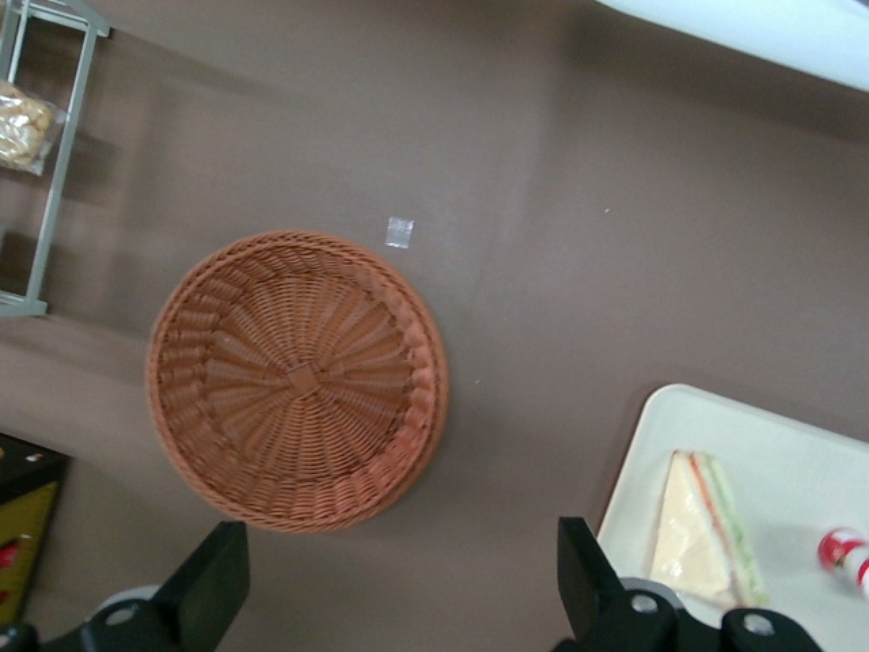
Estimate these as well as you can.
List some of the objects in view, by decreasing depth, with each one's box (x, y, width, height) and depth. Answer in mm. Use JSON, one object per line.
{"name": "wrapped sandwich", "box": [650, 451, 119, 159], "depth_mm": 560}
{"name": "white tray", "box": [599, 384, 270, 268], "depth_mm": 554}
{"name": "round wicker basket", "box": [147, 231, 301, 300], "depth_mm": 548}

